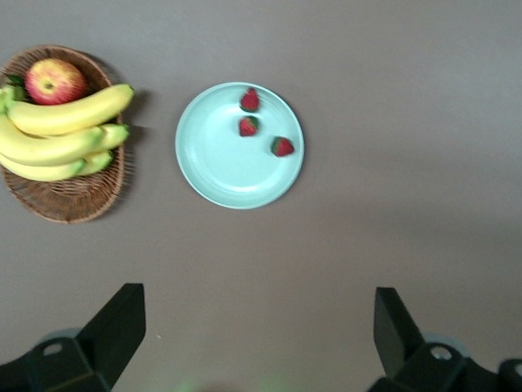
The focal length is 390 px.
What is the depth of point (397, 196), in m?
0.646
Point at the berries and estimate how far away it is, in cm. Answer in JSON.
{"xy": [250, 101], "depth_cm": 59.4}
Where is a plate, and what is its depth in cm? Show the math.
Pixel: (224, 166)
Opposite edges: (181, 116), (298, 175)
Size in pixels = sqrt((298 - 181)**2 + (175 - 116)**2) = 131 px
Real size ~ 20.5 cm
Depth = focal length * real size / size in pixels = 390 * 20.5 / 131 = 61.0 cm
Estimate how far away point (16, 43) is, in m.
0.618
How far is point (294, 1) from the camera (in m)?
0.596
